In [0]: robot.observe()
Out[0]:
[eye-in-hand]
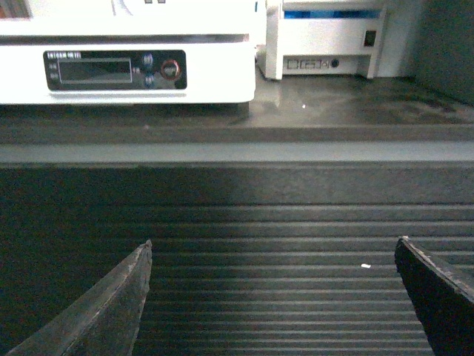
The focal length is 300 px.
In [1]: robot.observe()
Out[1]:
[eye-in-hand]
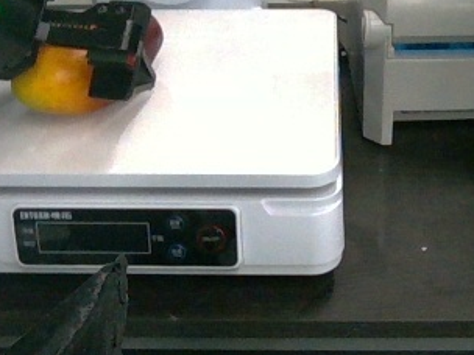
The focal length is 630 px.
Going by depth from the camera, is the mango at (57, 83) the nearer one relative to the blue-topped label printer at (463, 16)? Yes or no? Yes
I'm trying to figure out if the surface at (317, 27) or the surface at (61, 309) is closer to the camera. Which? The surface at (61, 309)
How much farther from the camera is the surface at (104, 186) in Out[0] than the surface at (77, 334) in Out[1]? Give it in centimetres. 22.5 cm
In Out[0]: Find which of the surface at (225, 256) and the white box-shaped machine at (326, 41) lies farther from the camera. The white box-shaped machine at (326, 41)
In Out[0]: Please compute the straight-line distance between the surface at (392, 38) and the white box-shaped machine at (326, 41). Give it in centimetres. 9.8 cm
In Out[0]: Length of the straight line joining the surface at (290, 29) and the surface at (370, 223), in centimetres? 28.9 cm
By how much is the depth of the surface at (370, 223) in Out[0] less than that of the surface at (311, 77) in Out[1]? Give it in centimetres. 15.3 cm
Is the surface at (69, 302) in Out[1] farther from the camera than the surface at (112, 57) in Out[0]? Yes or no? No
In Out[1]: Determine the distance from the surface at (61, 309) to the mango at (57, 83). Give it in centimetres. 32.5 cm
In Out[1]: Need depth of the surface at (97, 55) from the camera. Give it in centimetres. 38.2 cm
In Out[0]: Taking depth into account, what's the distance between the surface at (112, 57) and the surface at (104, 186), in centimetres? 12.6 cm
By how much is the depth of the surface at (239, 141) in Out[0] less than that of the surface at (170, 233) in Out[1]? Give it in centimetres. 9.2 cm
